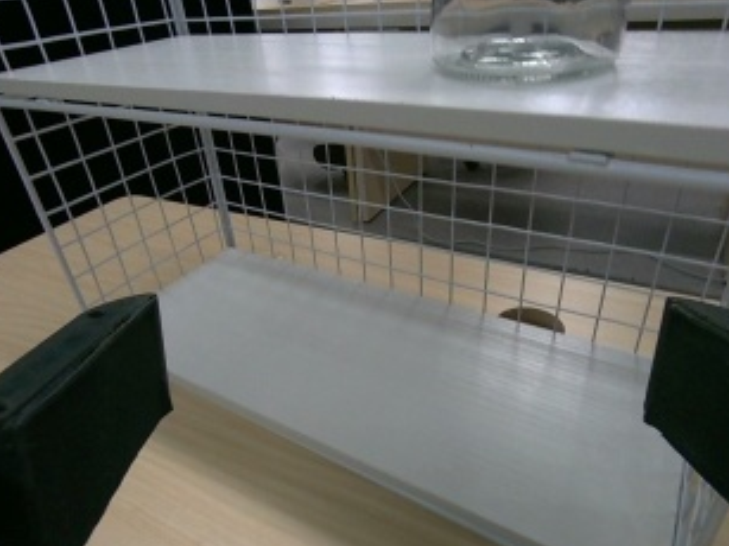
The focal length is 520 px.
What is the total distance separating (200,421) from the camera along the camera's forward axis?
326mm

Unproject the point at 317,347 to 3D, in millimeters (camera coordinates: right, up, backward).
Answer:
(-33, -52, -357)

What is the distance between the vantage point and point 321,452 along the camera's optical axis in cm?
29.0

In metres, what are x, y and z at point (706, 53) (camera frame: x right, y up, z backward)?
(0.129, 0.083, -0.197)

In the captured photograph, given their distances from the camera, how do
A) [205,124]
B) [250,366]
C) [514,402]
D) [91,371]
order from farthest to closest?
1. [250,366]
2. [514,402]
3. [205,124]
4. [91,371]

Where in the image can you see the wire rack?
(100, 243)

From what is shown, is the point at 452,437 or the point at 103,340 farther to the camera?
the point at 452,437

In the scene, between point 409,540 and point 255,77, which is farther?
point 409,540

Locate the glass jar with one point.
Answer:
[528, 32]

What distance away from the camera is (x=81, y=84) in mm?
247

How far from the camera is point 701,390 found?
83 millimetres

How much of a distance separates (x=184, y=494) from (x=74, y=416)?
246 millimetres

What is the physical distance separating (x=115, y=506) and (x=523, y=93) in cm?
28.6

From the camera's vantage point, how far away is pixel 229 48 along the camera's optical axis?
31.8cm

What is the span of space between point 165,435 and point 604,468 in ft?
0.835

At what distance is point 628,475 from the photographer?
10.34 inches

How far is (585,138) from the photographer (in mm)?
138

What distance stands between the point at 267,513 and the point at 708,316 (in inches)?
9.57

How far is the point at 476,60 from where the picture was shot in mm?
173
